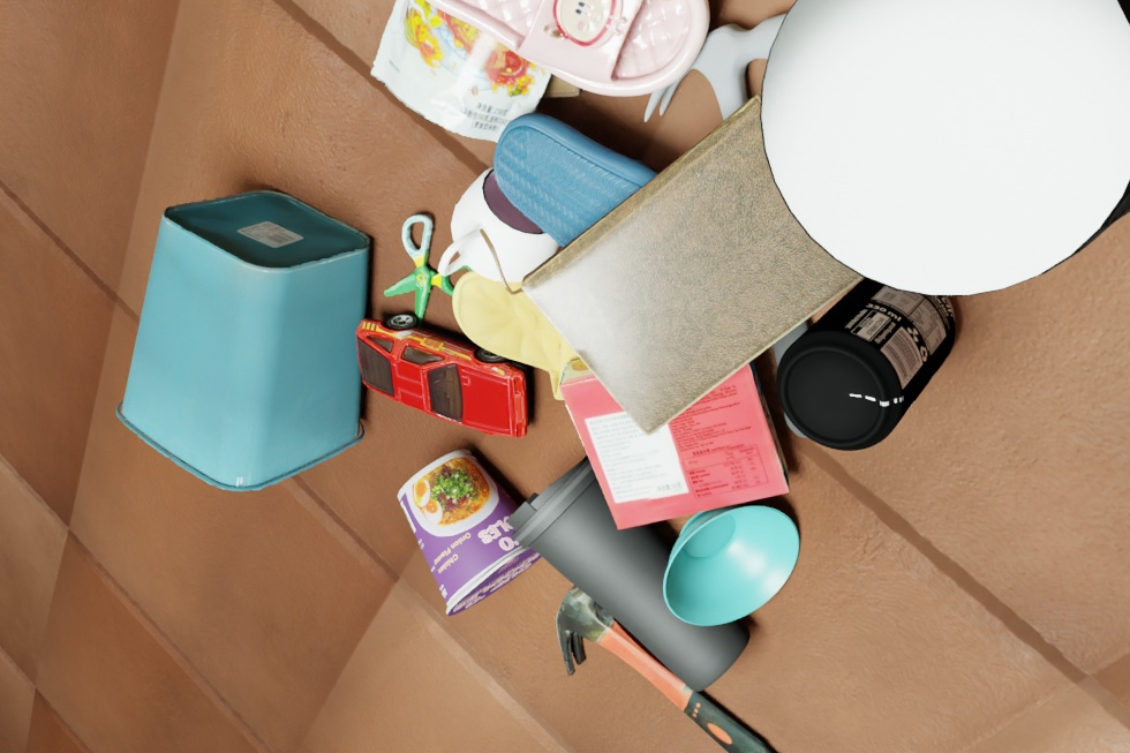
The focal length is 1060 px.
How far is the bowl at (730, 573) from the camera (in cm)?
87.2
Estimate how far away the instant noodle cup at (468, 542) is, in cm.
100.8
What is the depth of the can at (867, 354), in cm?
69.4
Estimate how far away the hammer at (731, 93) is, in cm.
77.5
